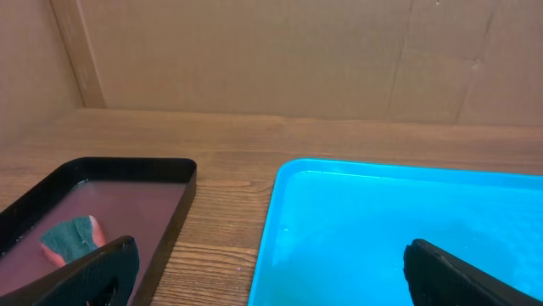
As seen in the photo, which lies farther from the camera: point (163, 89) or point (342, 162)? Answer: point (163, 89)
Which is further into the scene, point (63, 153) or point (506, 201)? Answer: point (63, 153)
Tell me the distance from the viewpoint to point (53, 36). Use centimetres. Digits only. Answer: 59.9
